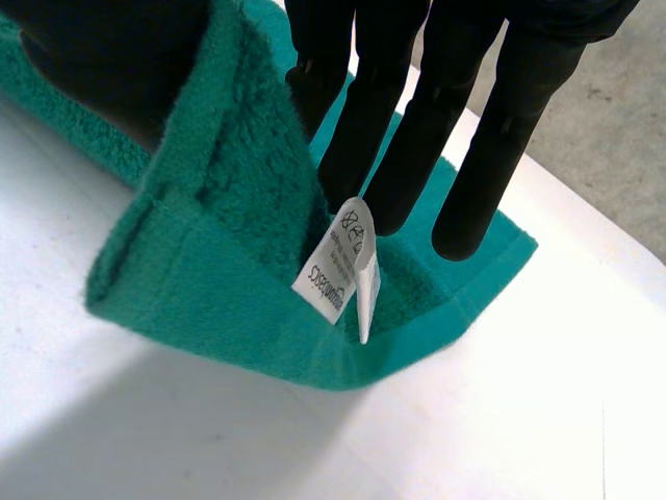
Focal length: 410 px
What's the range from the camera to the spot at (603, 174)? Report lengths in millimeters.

Roughly 543 mm.

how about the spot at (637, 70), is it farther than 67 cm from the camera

No.

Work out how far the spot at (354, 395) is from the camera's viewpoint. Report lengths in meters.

Roughly 0.190 m.

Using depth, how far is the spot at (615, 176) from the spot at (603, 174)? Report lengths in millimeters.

Roughly 14 mm.

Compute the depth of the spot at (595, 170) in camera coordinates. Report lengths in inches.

Roughly 21.4 in.

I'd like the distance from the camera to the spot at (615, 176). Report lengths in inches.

Roughly 21.1 in.

